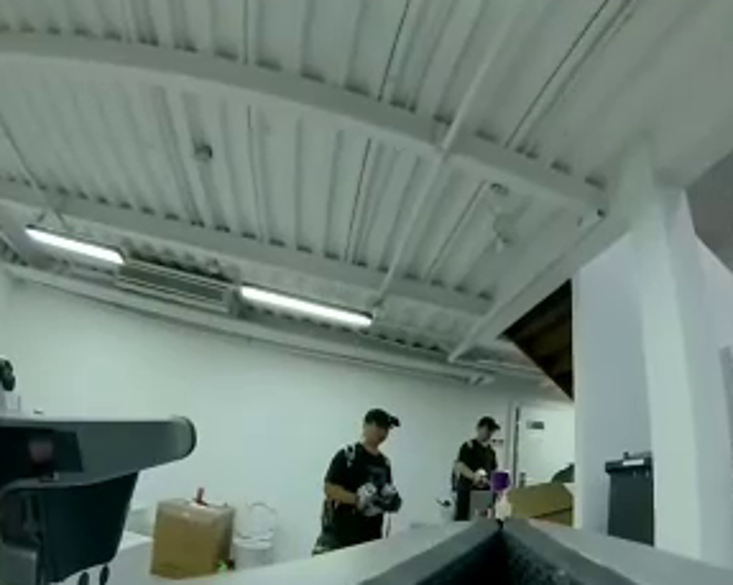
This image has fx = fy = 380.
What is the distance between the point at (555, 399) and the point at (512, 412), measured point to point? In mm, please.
Approx. 751mm

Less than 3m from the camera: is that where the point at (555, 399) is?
No

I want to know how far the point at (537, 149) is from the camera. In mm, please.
Approx. 1969mm

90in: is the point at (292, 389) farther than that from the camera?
Yes

